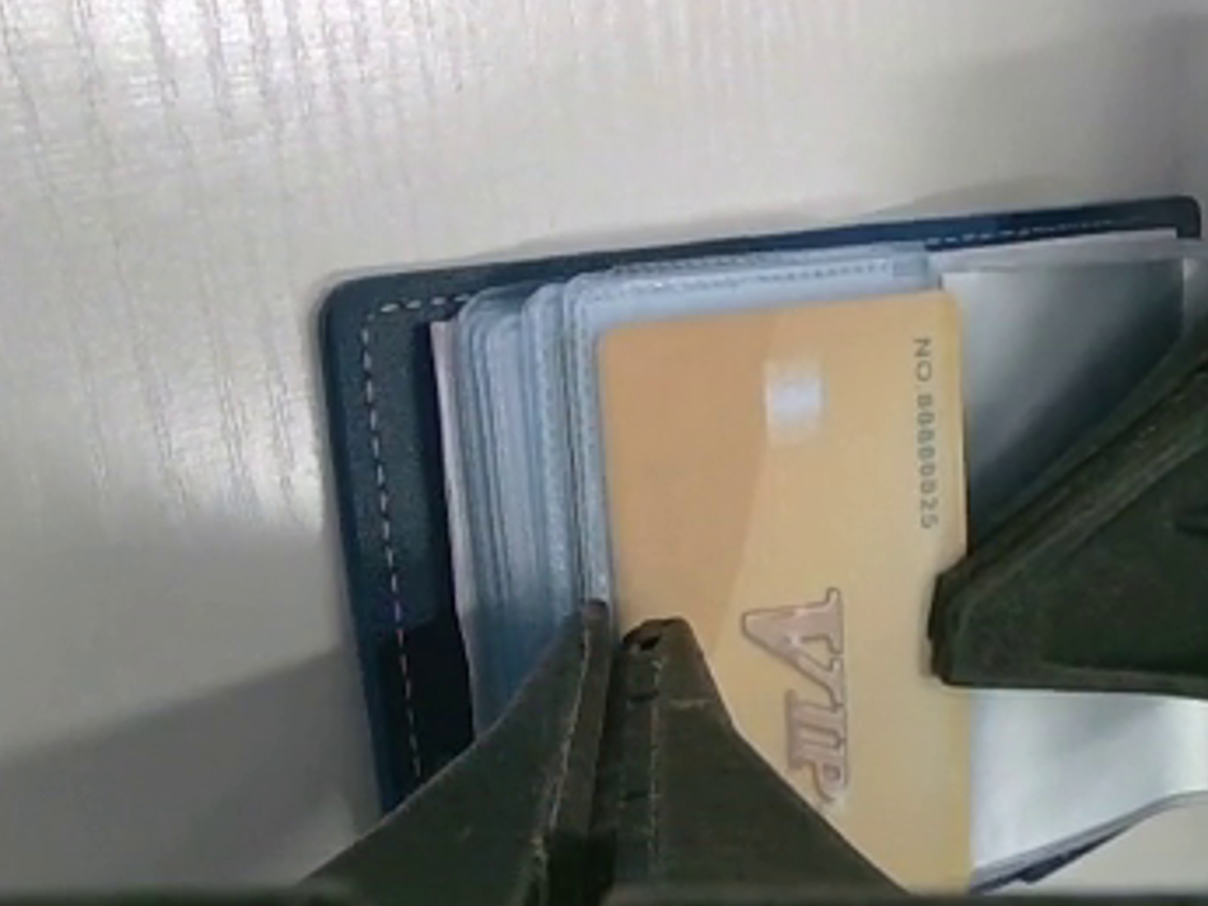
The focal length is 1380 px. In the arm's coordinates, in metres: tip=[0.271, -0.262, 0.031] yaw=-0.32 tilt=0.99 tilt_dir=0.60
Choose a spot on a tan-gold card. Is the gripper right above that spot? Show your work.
Tan-gold card: pixel (779, 442)
Where the gripper would land: (551, 623)
Gap right in the image ≈ 0.019 m
Gap up in the image ≈ 0.021 m
Image right, in the arm's axes = (cos(yaw), sin(yaw)) = (cos(-0.32), sin(-0.32)) = (0.949, -0.315)
Image up, in the arm's axes = (-sin(yaw), cos(yaw)) = (0.315, 0.949)
Move = gap right × image right + gap up × image up = 0.019 × (0.949, -0.315) + 0.021 × (0.315, 0.949) = (0.025, 0.014) m
New position = tip + move = (0.271, -0.262) + (0.025, 0.014) = (0.296, -0.248) m
Length of the move = √(0.025² + 0.014²) = 0.029 m
Lined up (within 0.02 m)? 0.029 ≥ 0.02, so no
